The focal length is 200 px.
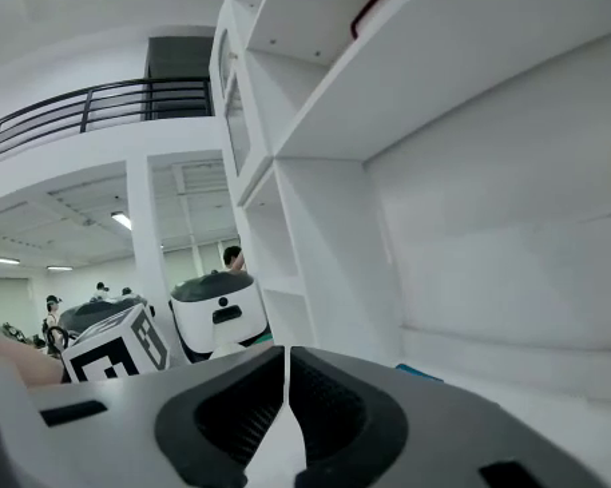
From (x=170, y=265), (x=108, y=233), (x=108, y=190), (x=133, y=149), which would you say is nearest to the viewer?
(x=133, y=149)

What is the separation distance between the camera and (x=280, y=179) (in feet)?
1.172

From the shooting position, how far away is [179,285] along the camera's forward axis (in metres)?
1.099

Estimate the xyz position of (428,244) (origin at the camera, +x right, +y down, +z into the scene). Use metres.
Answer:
(0.254, -0.001, 0.385)

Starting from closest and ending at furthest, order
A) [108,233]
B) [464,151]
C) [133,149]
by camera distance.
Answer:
[464,151] < [133,149] < [108,233]

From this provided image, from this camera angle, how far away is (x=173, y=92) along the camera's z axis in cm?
196.4

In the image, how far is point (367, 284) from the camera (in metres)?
0.419

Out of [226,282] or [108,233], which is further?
[108,233]

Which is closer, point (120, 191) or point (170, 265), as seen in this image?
point (120, 191)

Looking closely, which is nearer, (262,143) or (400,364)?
(262,143)

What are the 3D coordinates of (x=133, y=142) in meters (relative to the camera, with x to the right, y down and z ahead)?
(-1.702, -1.042, 1.509)

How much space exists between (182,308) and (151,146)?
1.705 metres

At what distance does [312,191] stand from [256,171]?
0.421 feet

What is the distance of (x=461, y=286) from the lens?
13.08 inches

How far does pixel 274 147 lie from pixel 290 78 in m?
0.232

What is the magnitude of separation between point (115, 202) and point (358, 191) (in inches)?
144.67

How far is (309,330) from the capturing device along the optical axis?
63.2cm

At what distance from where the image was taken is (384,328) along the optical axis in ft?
1.407

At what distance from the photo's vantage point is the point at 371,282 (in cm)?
42.5

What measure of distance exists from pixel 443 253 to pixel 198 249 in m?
6.071

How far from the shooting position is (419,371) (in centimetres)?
36.2

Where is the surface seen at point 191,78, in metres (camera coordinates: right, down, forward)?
(-1.468, -2.232, 2.026)

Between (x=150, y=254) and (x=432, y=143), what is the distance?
2.023m
